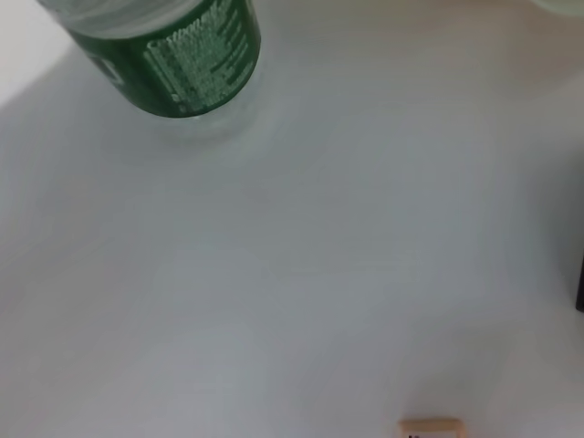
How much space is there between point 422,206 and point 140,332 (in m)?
0.120

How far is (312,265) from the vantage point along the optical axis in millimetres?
215

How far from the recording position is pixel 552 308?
0.204 m

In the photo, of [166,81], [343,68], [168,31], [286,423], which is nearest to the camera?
[168,31]

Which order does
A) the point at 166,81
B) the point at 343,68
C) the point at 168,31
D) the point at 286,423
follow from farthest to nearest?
the point at 343,68 > the point at 286,423 > the point at 166,81 > the point at 168,31

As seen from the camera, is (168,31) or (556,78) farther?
(556,78)

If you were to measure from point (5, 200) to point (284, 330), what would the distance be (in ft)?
0.423

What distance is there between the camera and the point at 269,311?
211 millimetres

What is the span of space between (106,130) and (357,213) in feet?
0.369

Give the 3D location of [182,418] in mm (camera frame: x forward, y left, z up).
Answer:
(204, 42, -73)

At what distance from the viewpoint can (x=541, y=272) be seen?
207mm

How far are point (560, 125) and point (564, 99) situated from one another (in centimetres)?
1.1

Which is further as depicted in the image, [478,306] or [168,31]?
[478,306]

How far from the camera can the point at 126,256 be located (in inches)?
8.72

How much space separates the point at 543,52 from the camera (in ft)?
0.754

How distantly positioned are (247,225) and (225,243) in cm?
1.1

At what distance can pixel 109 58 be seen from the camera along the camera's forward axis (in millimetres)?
165

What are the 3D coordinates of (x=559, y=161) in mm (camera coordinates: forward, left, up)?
(218, -102, 23)

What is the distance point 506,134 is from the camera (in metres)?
0.222

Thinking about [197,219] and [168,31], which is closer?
[168,31]

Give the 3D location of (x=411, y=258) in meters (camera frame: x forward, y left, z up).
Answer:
(0.212, -0.044, -0.015)

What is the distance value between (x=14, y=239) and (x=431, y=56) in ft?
0.617

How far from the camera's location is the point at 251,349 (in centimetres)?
20.8
